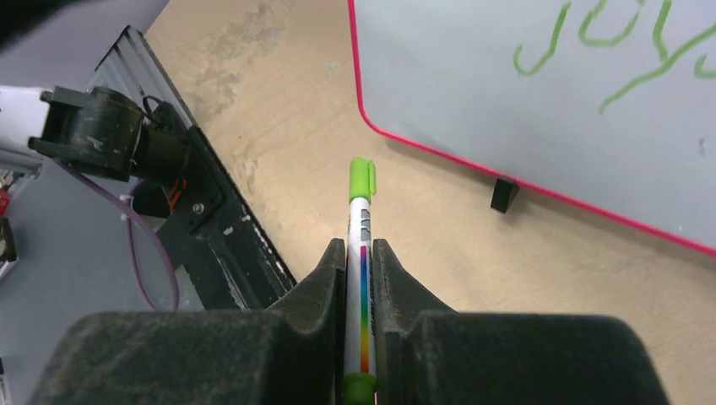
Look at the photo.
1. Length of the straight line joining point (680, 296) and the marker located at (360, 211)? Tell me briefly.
It comes to 24 cm.
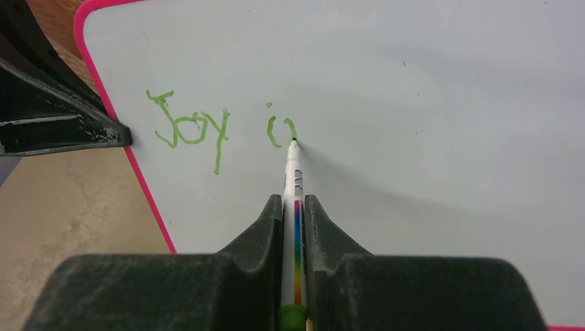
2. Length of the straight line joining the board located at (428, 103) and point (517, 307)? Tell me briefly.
It comes to 17 cm.
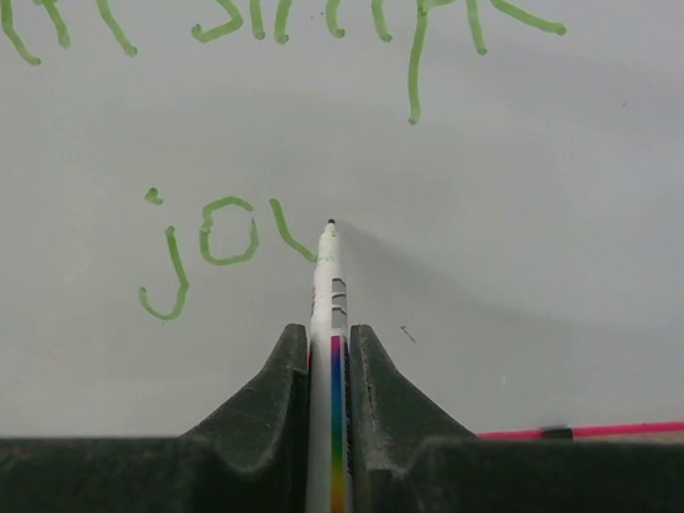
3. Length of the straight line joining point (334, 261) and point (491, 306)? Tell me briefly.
It comes to 8 cm.
